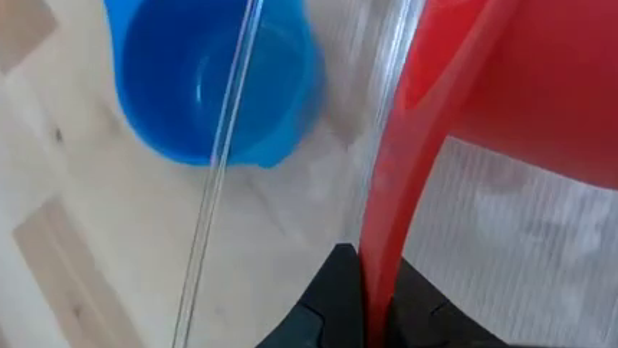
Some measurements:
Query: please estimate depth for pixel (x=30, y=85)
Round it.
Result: 0.26 m
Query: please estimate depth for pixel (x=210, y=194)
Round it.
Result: 0.23 m
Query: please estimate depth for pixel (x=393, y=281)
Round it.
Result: 0.08 m
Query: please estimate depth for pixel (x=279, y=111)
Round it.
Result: 0.22 m
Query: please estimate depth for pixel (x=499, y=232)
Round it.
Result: 0.19 m
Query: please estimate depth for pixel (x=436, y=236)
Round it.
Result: 0.20 m
